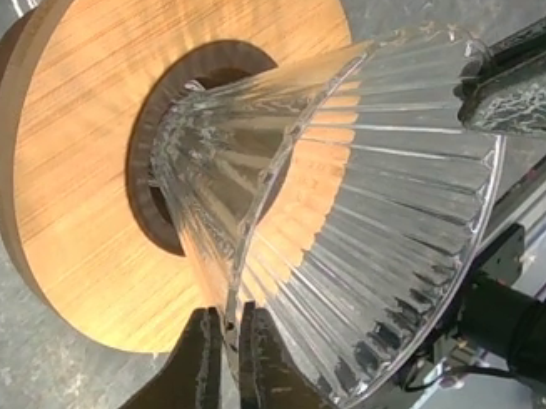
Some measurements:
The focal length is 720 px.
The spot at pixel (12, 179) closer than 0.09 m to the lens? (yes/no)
no
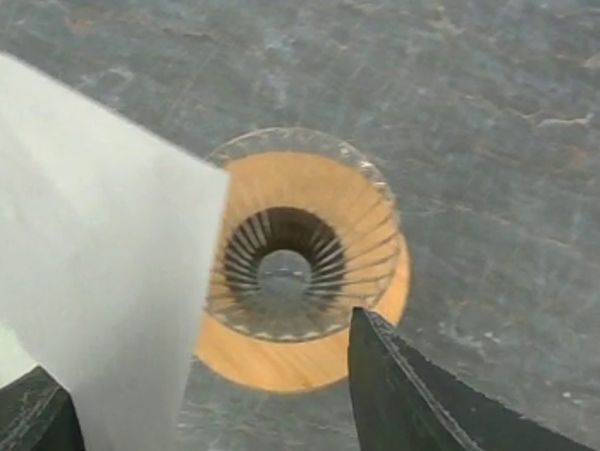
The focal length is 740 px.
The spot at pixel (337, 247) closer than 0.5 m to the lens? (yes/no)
yes
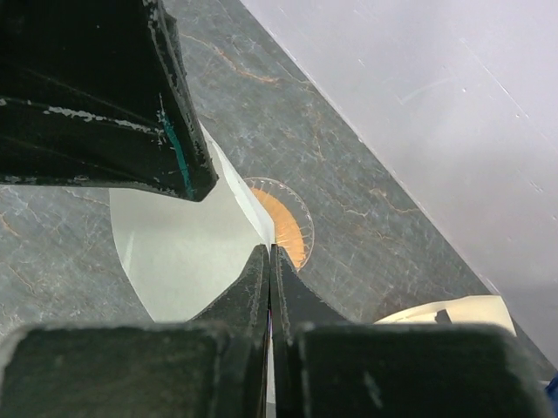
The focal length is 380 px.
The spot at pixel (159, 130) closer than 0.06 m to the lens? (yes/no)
no
